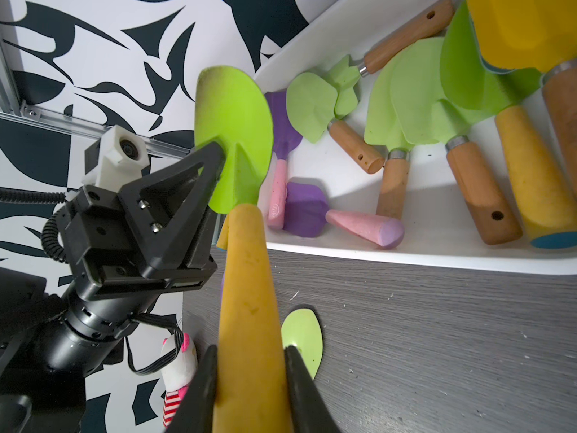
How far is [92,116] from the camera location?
1.747 ft

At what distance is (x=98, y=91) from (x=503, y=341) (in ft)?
2.301

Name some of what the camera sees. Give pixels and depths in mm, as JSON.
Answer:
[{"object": "green shovel", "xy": [238, 112], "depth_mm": 146}, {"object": "storage box", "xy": [426, 256], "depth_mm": 194}]

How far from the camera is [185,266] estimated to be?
0.148 meters

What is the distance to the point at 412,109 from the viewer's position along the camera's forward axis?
0.254m

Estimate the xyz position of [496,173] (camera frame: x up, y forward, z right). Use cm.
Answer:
(3.3, 22.7, 16.9)

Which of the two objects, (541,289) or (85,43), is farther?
(85,43)

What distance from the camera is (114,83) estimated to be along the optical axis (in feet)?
1.445

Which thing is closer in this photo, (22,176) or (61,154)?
(22,176)

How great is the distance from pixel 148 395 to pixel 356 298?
0.688 m

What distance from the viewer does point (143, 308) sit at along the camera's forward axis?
152mm

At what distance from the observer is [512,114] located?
0.676ft

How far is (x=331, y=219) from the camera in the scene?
296 millimetres

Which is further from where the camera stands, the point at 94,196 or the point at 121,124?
the point at 121,124

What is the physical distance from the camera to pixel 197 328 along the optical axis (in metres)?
0.591

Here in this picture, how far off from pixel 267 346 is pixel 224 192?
0.092 metres

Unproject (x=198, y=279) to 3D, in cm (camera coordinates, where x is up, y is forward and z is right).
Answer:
(-4.1, 16.3, -6.4)

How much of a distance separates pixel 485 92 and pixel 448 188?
0.076 metres
